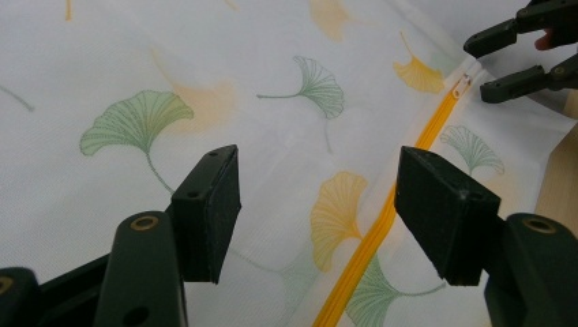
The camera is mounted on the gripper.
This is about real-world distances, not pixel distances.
line length the spot at pixel (417,225) to the spot at pixel (423,179): 1.5 cm
line length the spot at pixel (506,267) to the spot at pixel (454,27): 28.3 cm
line length the spot at pixel (364,300) to the spot at pixel (490,120): 18.6 cm
more distant of the spot at pixel (256,76) / the spot at pixel (454,27): the spot at pixel (454,27)
